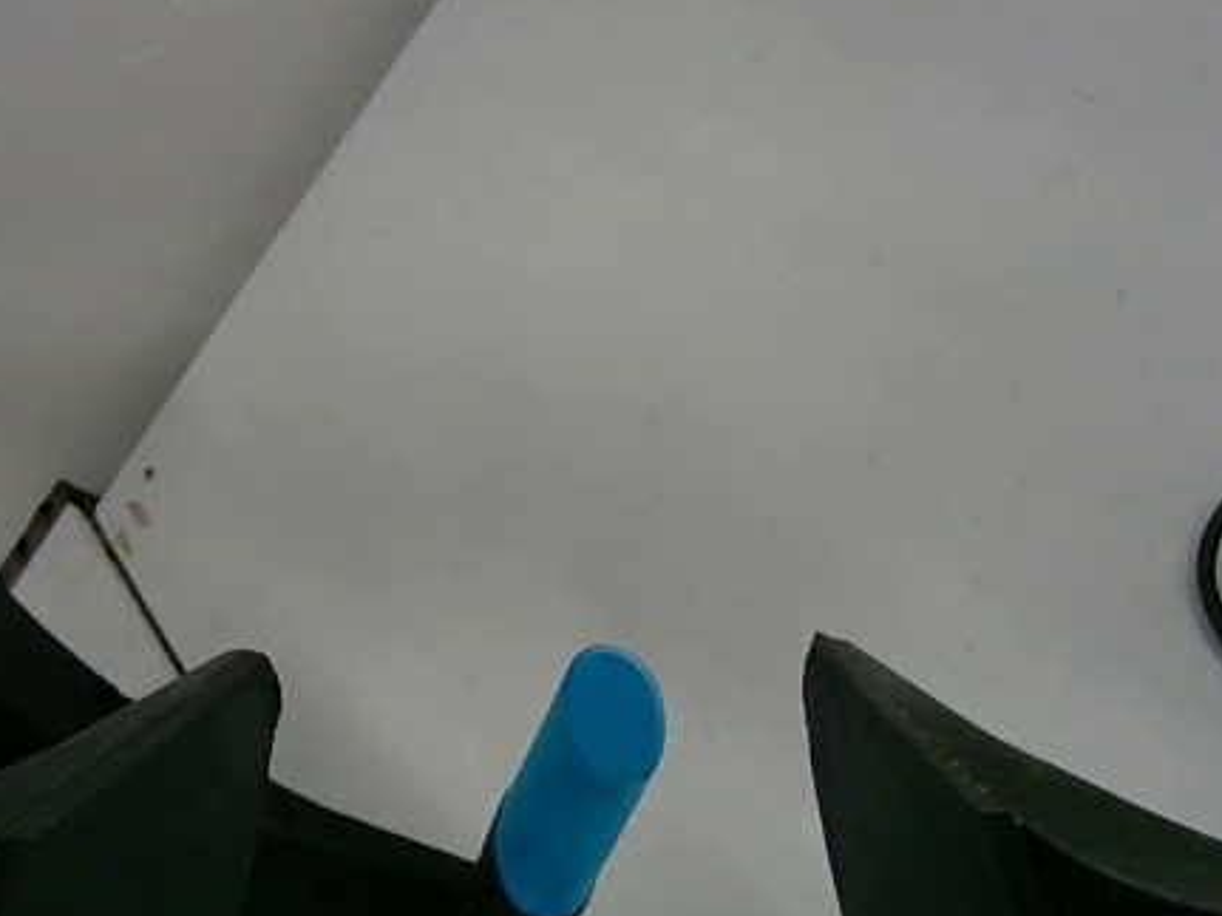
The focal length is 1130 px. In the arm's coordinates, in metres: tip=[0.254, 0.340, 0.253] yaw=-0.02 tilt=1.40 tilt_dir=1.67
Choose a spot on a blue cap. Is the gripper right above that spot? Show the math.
Blue cap: at (579, 781)
Where the gripper would land: (595, 696)
Gap right in the picture: about -0.003 m
Gap up in the picture: about -0.012 m
Picture right, in the arm's axes = (cos(yaw), sin(yaw)) = (cos(-0.02), sin(-0.02)) = (1.000, -0.020)
Picture up, in the arm's axes = (-sin(yaw), cos(yaw)) = (0.020, 1.000)
Move = gap right * picture right + gap up * picture up = -0.003 * (1.000, -0.020) + (-0.012) * (0.020, 1.000) = (-0.003, -0.012) m
Target = tip + move = (0.254, 0.340) + (-0.003, -0.012) = (0.251, 0.328) m
Length of the move = sqrt((-0.003)^2 + (-0.012)^2) = 0.012 m
Lined up (within 0.02 m)? 0.012 < 0.02, so yes
